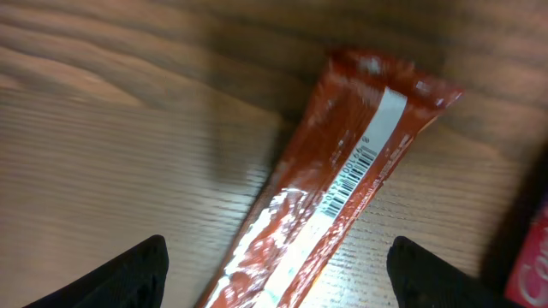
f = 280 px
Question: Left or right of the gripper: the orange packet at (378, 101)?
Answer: right

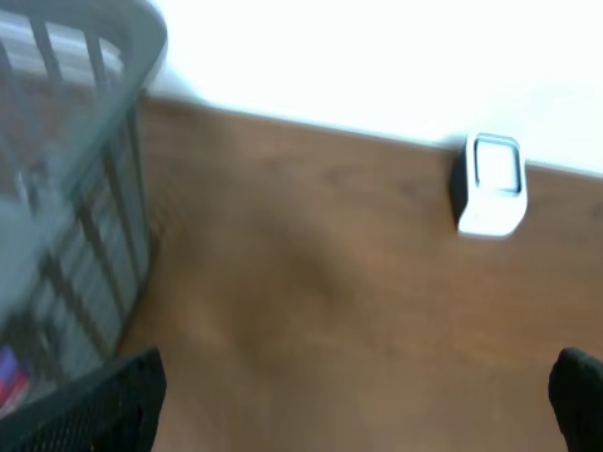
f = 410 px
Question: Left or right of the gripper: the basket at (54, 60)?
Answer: left

